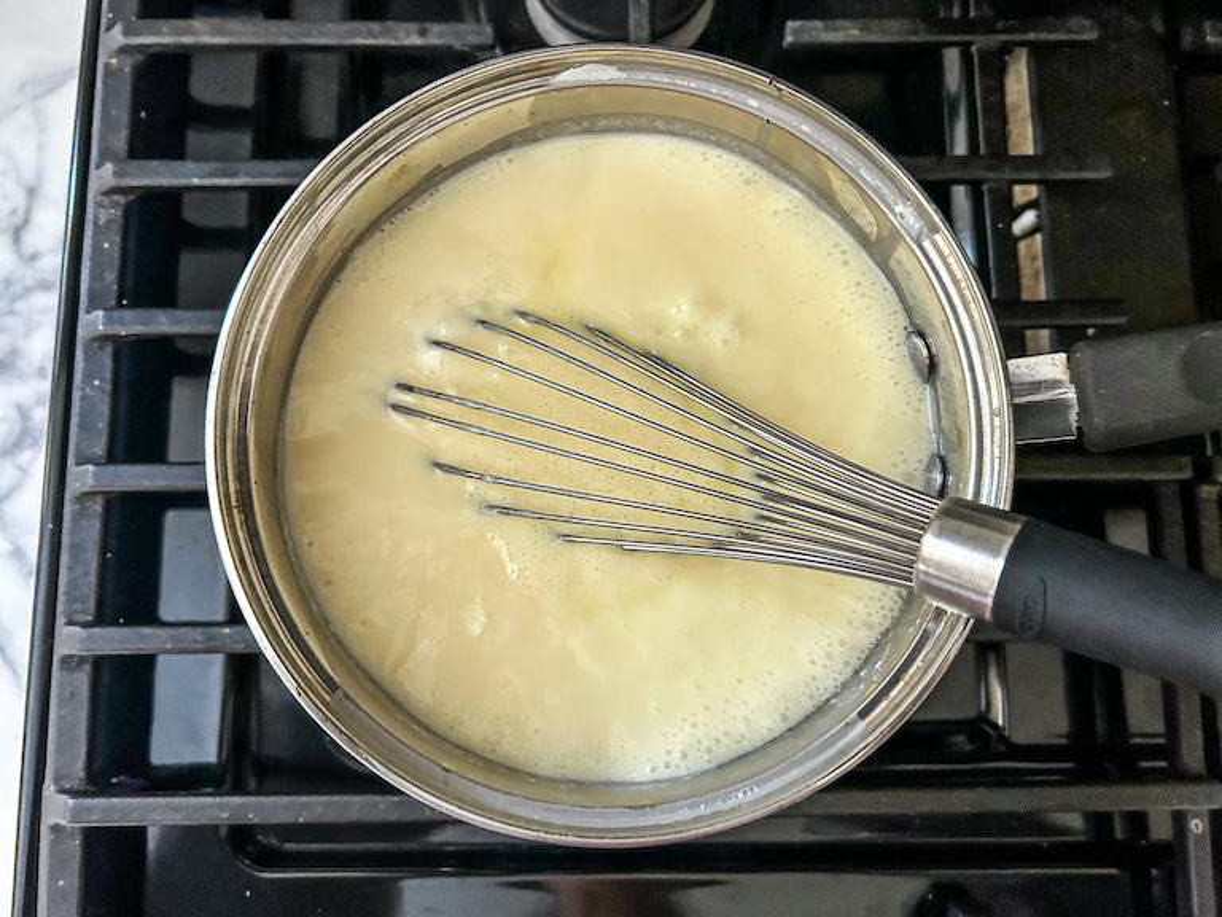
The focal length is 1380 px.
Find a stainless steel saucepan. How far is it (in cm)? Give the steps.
Pixel: (939, 357)
Edges: (207, 468), (1218, 341)
Size in the image = √((1218 − 207)² + (468 − 341)²) = 1019 px
Actual size ≈ 26.5 cm
Depth = focal length × actual size ÷ size in the image = 1380 × 26.5 ÷ 1019 = 35.9 cm
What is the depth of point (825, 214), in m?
0.40
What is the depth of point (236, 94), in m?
0.40
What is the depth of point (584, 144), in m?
0.40
